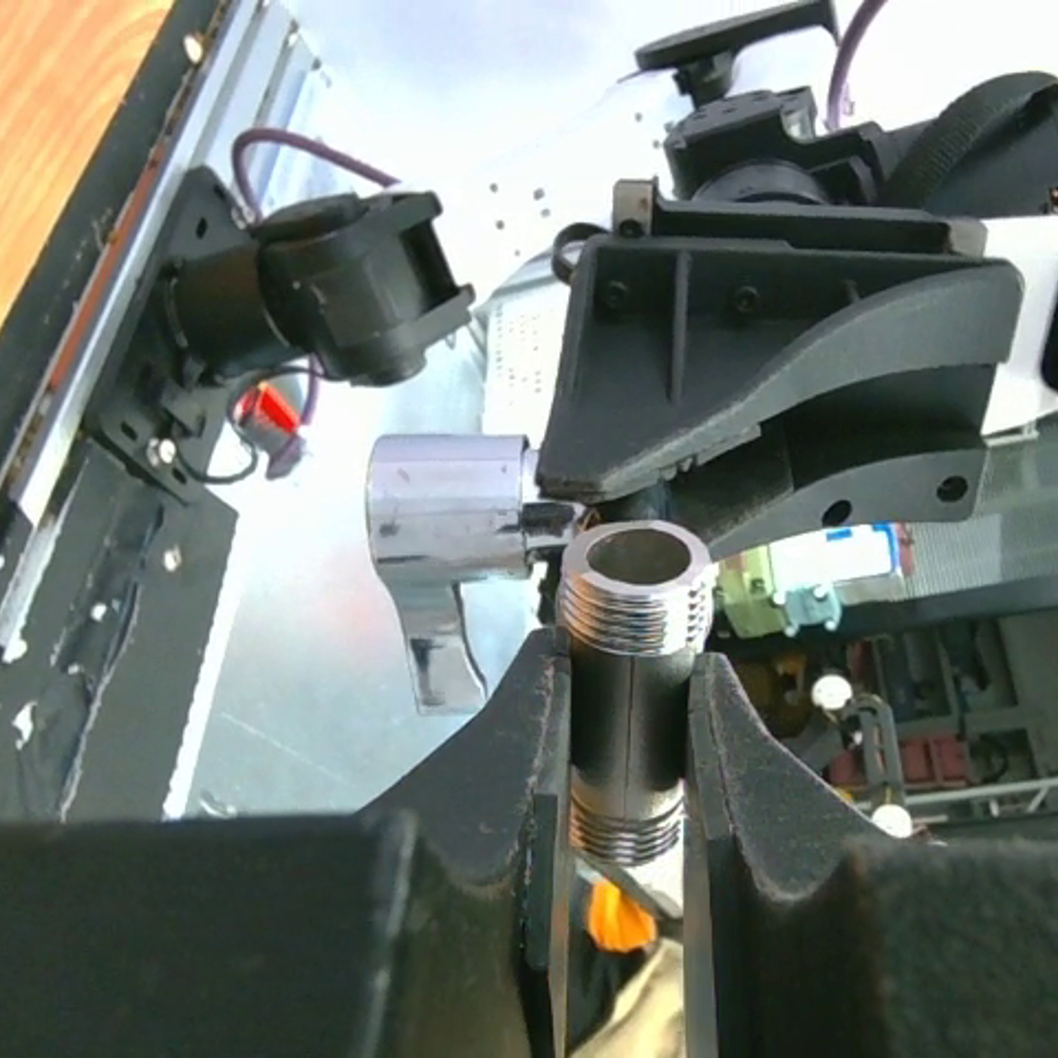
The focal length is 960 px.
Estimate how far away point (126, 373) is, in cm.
44.5
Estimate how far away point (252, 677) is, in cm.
50.6
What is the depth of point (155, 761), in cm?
42.6
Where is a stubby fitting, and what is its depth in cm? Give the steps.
Position in the image: (638, 563)
Opposite edges: (609, 862), (643, 524)
Apparent size = sqrt((643 - 609)^2 + (862 - 524)^2) = 340 px
Actual size: about 4.8 cm
Depth = focal length * actual size / apparent size = 960 * 4.8 / 340 = 13.6 cm
